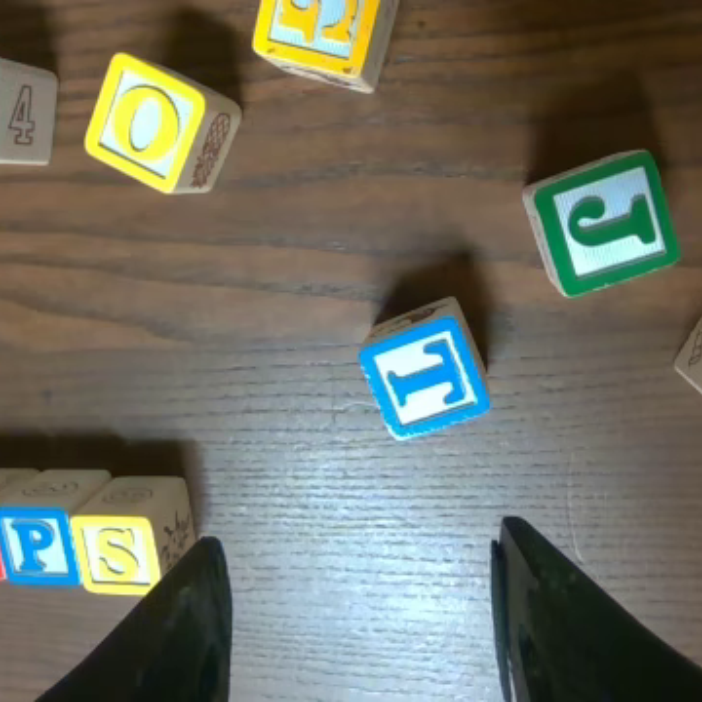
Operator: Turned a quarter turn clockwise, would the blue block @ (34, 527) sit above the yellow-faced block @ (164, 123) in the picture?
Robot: yes
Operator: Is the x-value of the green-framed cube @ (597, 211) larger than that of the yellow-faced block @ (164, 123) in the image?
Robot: yes
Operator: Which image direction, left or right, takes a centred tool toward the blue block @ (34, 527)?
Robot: left
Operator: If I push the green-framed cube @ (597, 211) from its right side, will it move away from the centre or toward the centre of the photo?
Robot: toward the centre
